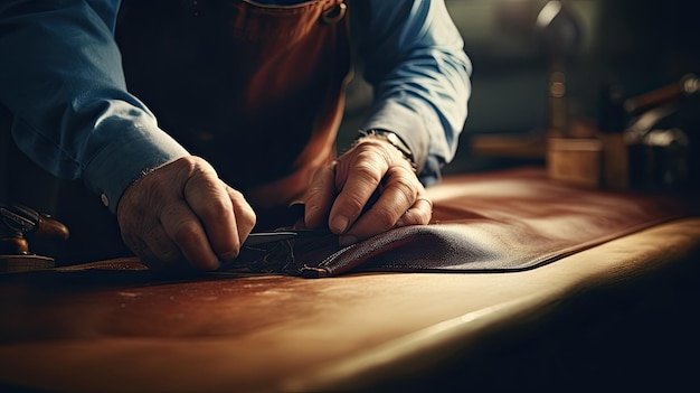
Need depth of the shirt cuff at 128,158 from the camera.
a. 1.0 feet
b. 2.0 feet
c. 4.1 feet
c
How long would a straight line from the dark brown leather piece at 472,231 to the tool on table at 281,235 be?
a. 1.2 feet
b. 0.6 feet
b
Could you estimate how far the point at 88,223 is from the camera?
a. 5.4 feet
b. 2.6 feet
a
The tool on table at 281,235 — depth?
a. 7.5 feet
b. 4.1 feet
b
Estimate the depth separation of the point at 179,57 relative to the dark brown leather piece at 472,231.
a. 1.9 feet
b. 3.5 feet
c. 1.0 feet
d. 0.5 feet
c
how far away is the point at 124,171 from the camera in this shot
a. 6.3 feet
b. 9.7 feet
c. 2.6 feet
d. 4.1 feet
d
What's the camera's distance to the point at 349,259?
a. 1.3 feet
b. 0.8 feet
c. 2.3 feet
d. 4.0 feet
d
